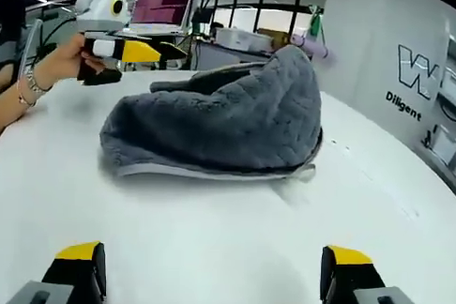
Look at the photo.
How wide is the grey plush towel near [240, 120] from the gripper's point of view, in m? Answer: I'd estimate 0.103 metres.
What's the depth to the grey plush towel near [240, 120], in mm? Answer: About 176 millimetres from the camera.
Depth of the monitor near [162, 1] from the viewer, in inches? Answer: Close to 23.3 inches.
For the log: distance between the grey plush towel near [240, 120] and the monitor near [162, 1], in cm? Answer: It comes to 73.5 centimetres.
